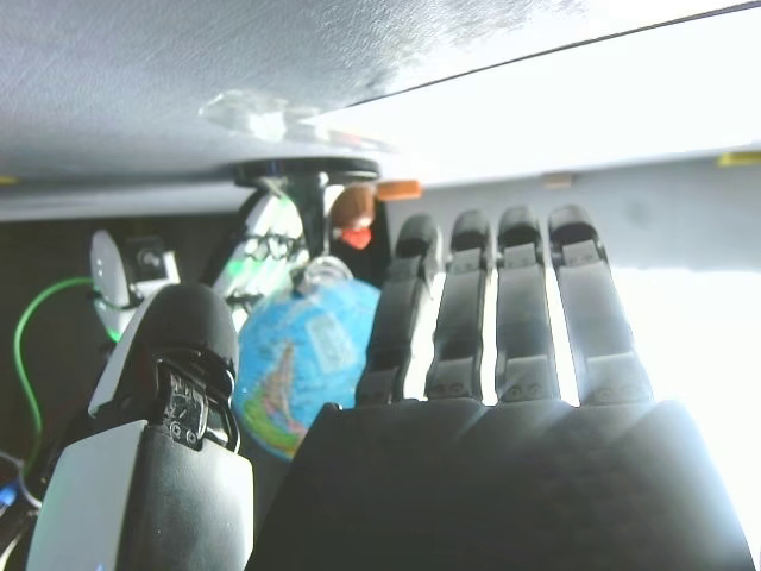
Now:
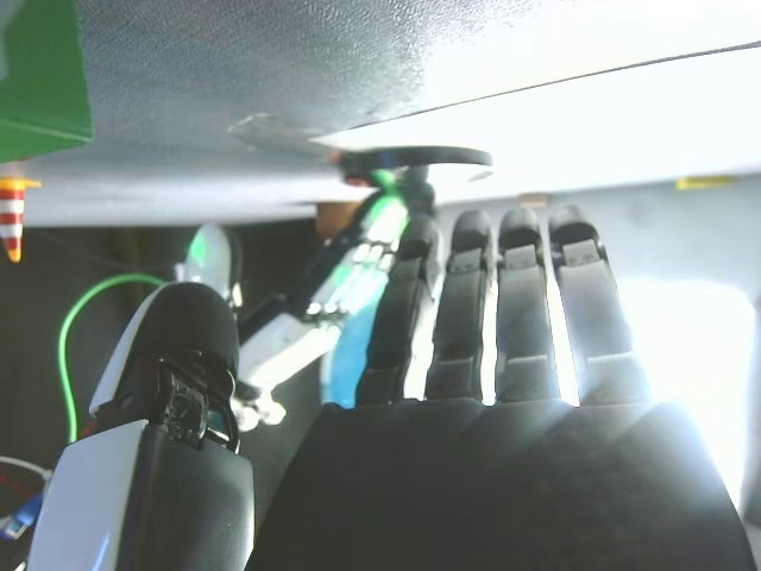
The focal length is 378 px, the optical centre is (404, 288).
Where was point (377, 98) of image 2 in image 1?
[379, 64]
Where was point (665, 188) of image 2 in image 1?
[704, 165]
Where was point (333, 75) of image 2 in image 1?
[316, 31]
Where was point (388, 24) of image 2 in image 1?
out of view
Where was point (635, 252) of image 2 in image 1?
[666, 236]
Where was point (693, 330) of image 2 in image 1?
[728, 319]
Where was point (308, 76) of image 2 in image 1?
[281, 34]
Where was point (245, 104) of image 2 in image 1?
[207, 78]
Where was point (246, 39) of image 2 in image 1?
out of view
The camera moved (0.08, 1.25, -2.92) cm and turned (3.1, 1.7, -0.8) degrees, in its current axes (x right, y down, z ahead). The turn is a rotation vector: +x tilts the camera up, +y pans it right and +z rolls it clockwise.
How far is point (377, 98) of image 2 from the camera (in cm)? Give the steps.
Match in image 1: (379, 64)
Lens distortion: small
With the camera's turn undone = (379, 64) rotated by (-3.1, -1.7, 0.8) degrees = (372, 90)
Shift in y = 90 − 98 = -8 px, too small to triangulate
Depth ≈ 12.7 cm
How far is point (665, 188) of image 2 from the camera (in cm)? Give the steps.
Match in image 1: (704, 165)
Lens distortion: too large to triangulate
Depth ≈ 44.5 cm
